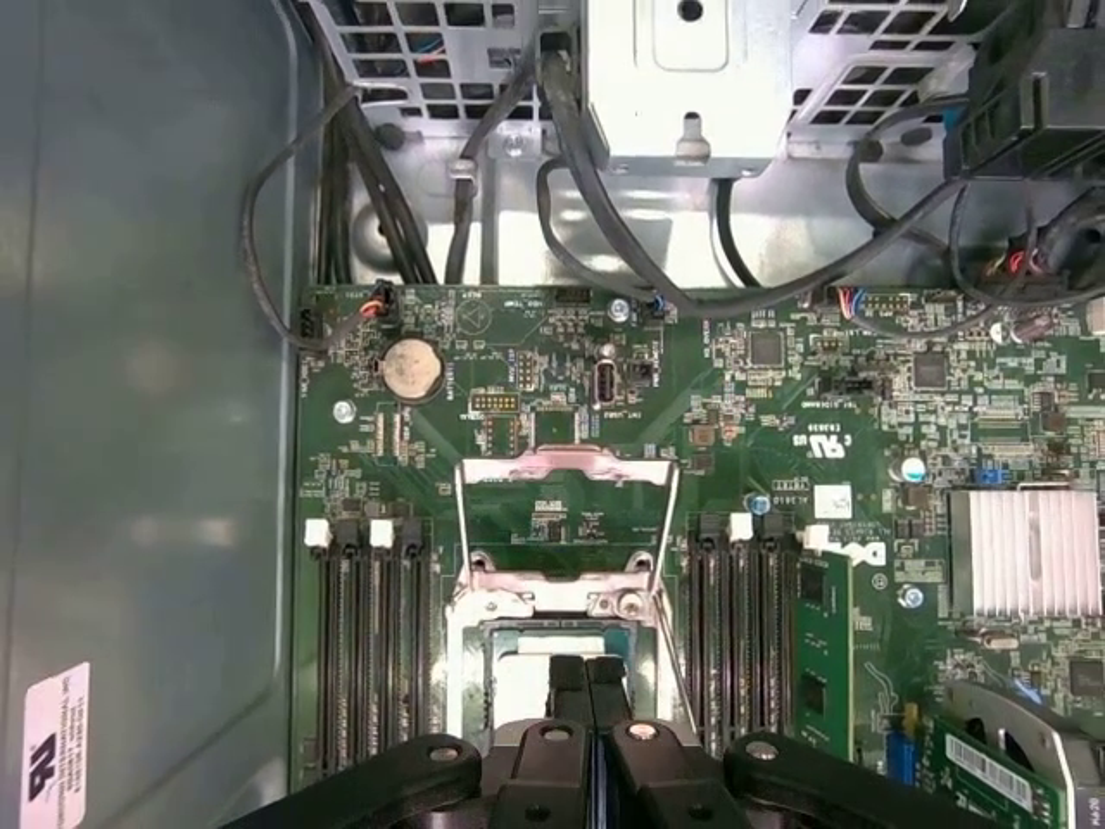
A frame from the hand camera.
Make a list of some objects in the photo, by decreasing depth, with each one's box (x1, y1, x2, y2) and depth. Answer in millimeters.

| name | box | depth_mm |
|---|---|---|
| black cable | [715, 180, 761, 287] | 248 |
| black cable | [535, 157, 656, 301] | 237 |
| green expansion card | [294, 287, 1105, 788] | 235 |
| black cable | [848, 306, 1000, 340] | 233 |
| black memory slot | [411, 551, 432, 737] | 230 |
| black memory slot | [684, 539, 708, 741] | 230 |
| black memory slot | [711, 544, 741, 753] | 229 |
| black memory slot | [760, 541, 782, 732] | 229 |
| black cable | [846, 95, 969, 257] | 229 |
| black memory slot | [378, 549, 404, 750] | 228 |
| black memory slot | [779, 551, 799, 734] | 227 |
| black memory slot | [746, 544, 767, 731] | 227 |
| black cable | [948, 188, 1105, 309] | 227 |
| black memory slot | [318, 561, 337, 775] | 227 |
| black memory slot | [350, 558, 376, 762] | 226 |
| black cable | [240, 88, 363, 351] | 225 |
| silver heatsink | [950, 489, 1102, 617] | 224 |
| black cable | [445, 48, 535, 285] | 218 |
| black cable | [540, 54, 963, 318] | 172 |

